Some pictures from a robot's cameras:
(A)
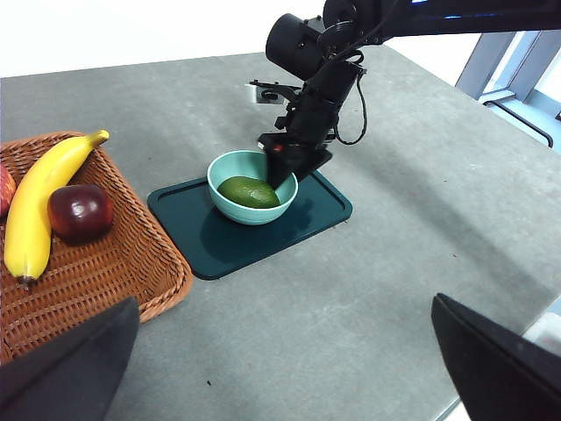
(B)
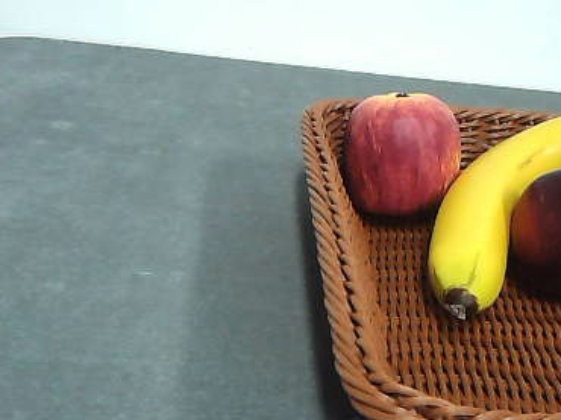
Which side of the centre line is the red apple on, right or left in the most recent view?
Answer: right
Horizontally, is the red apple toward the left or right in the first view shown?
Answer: left
